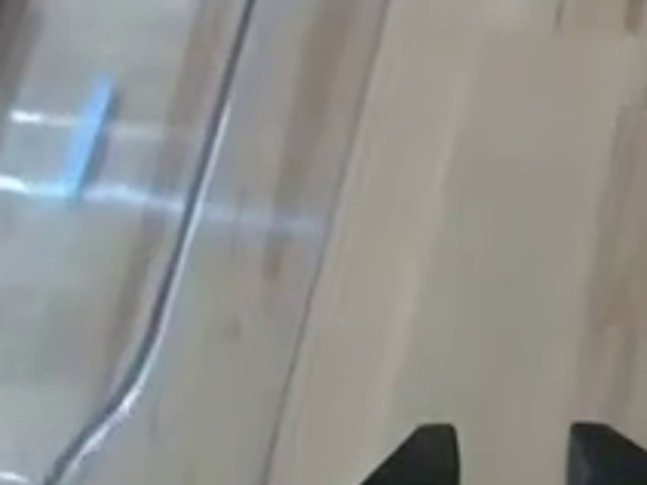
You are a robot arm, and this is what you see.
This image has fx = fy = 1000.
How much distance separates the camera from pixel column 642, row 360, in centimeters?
25.1
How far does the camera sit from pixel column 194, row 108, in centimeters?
33.1
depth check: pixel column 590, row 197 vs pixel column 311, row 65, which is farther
pixel column 311, row 65
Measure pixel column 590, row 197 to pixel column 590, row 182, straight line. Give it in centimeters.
0.5
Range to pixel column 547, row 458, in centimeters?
25.2
